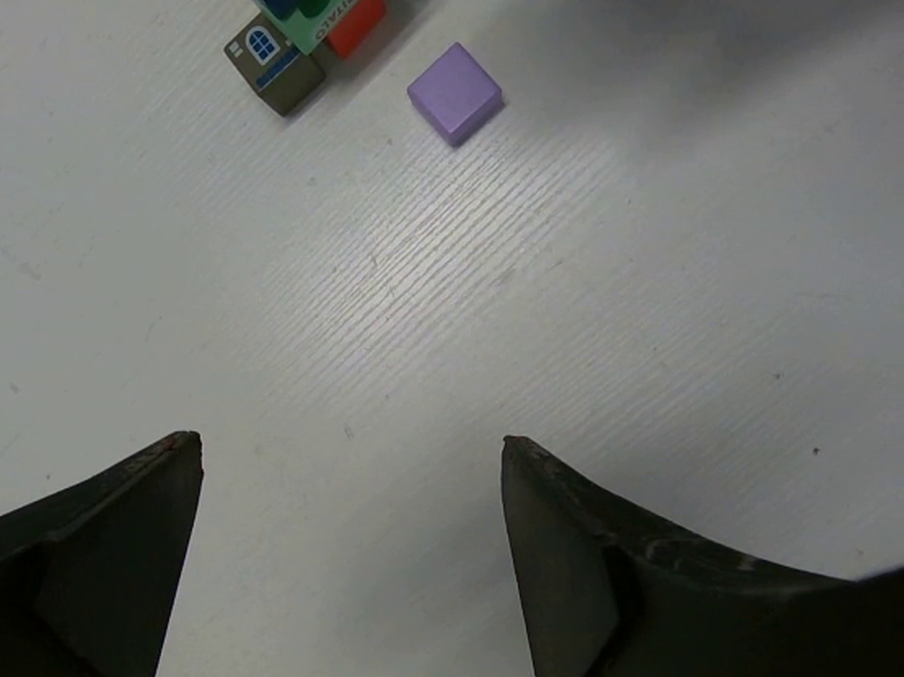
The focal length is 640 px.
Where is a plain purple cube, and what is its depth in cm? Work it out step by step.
Pixel: (456, 95)
Opposite edges: (429, 66), (481, 122)
Size in the image = √((481 − 429)² + (122 − 66)²) = 76 px
True size ≈ 3.3 cm
Depth = focal length × true size / size in the image = 640 × 3.3 / 76 = 27.8 cm
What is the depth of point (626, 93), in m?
0.273
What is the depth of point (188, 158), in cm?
31.9
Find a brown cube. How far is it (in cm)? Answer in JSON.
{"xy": [272, 65], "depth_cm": 27.7}
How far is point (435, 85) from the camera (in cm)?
27.7
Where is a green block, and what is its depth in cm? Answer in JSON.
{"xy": [305, 20], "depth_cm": 25.2}
